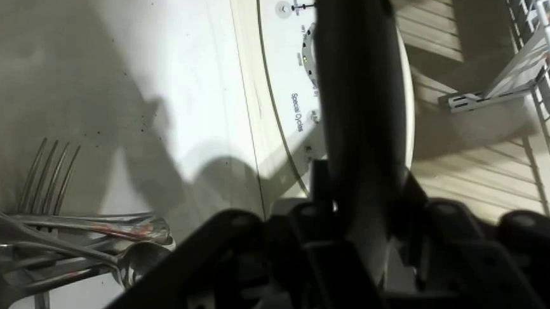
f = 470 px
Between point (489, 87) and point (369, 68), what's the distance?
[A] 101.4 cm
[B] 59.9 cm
[B] 59.9 cm
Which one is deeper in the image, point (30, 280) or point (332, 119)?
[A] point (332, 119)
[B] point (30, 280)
[B] point (30, 280)
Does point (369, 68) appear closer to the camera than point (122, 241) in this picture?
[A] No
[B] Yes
[B] Yes
